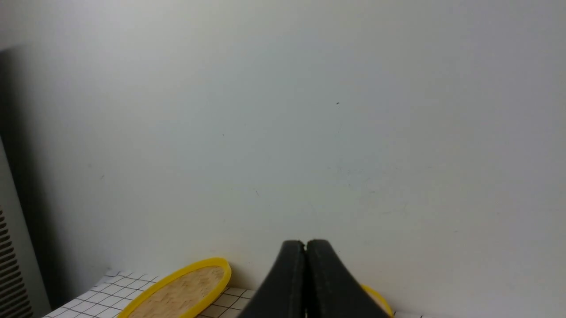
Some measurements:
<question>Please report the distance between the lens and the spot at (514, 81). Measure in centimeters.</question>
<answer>It's roughly 53.2 centimeters from the lens.</answer>
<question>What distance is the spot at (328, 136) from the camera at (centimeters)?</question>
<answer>67.7 centimeters from the camera.</answer>
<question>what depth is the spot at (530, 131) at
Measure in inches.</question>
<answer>The spot at (530, 131) sits about 21.3 inches away.</answer>
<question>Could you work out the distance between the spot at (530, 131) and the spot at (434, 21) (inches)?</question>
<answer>It's about 7.8 inches.</answer>
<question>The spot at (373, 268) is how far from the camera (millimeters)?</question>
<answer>Somewhere near 730 millimeters.</answer>
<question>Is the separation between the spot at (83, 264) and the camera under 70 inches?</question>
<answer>Yes</answer>
